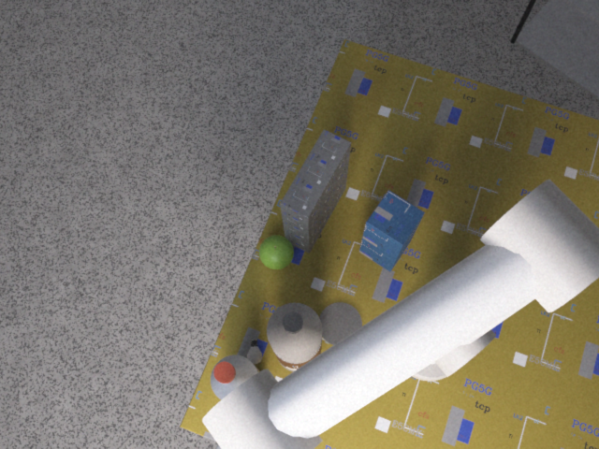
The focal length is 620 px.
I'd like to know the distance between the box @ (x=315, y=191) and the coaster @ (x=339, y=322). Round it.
0.3 metres
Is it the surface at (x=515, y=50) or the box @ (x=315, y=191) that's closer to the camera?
The box @ (x=315, y=191)
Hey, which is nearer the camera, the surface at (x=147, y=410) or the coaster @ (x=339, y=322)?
The coaster @ (x=339, y=322)
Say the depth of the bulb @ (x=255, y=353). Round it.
1.2 metres
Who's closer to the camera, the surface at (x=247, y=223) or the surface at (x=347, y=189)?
The surface at (x=347, y=189)
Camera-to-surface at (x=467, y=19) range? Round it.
2.3 metres
